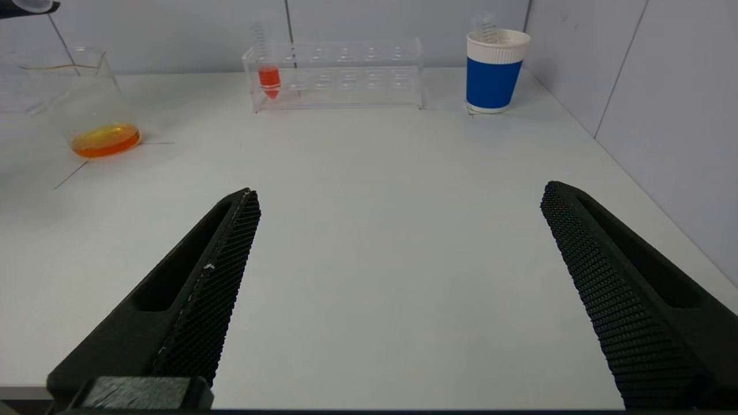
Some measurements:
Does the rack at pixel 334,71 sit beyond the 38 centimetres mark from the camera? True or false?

true

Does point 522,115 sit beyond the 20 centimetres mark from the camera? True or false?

true

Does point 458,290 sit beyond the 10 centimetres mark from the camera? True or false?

true

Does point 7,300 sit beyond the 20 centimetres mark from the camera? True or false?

true

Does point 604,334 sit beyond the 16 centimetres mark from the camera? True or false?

false

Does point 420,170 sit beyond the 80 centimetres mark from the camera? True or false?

false

